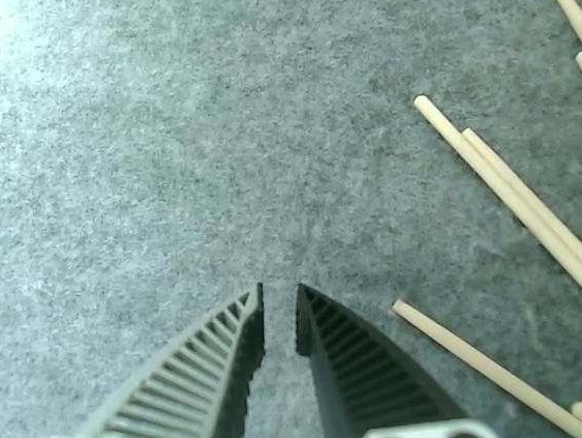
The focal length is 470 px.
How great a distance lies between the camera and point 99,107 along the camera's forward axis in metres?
0.21

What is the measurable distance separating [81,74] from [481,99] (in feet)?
0.58

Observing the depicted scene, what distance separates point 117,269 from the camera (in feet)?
0.64

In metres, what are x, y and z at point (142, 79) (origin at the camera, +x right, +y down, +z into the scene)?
(-0.068, -0.063, 0.215)

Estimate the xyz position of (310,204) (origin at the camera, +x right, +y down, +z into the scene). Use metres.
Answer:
(0.008, -0.006, 0.188)

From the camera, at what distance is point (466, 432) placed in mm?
77

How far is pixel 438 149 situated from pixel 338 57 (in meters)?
0.06

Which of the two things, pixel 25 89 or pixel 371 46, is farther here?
pixel 25 89

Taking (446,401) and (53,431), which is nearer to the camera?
(446,401)

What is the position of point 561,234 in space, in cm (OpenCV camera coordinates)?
(9.7, 0.6, 16.7)

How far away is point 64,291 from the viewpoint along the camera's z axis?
19.5cm

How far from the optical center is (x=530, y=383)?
160 millimetres

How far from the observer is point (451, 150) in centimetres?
18.4

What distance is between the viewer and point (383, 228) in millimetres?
181

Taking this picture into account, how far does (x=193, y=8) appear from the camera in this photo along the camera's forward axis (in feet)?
0.72

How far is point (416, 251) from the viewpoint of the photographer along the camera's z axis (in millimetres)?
177

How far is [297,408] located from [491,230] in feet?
0.32

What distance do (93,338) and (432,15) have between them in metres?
0.19

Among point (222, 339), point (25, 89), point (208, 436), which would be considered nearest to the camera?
point (208, 436)

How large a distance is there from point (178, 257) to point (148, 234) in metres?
0.02

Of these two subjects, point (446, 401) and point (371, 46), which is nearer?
point (446, 401)

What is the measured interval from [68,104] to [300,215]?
0.12 metres

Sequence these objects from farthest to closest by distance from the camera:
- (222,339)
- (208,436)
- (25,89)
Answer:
(25,89) → (222,339) → (208,436)
